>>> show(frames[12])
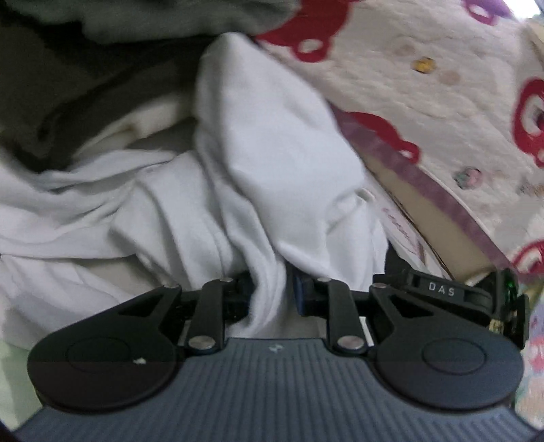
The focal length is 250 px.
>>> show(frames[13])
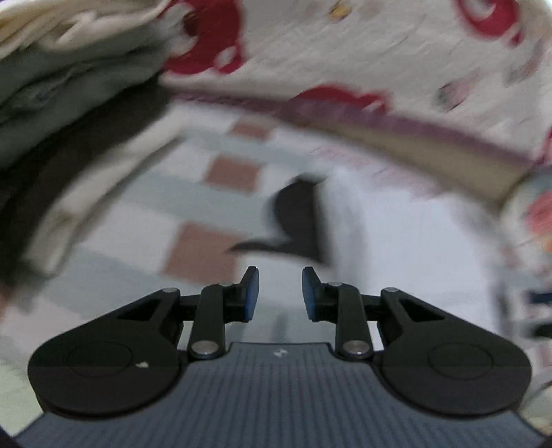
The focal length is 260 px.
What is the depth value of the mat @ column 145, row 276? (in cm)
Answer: 20.6 centimeters
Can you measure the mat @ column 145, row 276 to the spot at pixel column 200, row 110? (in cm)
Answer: 36.0 centimeters
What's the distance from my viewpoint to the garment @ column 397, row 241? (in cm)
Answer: 31.2 centimeters
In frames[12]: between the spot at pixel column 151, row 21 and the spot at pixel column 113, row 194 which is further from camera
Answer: The spot at pixel column 113, row 194
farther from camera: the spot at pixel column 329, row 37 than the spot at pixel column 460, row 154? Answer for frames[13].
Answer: No
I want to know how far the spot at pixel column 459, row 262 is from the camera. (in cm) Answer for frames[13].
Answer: 31.5 centimeters
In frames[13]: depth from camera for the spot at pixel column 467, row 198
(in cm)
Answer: 49.2 centimeters
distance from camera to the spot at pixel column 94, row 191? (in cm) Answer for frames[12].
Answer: 15.5 centimeters
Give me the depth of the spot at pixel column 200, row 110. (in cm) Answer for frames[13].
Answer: 45.6 centimeters
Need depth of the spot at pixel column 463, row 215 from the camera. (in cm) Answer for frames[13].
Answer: 42.3 centimeters
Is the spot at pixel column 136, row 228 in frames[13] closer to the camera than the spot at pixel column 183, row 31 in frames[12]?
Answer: No
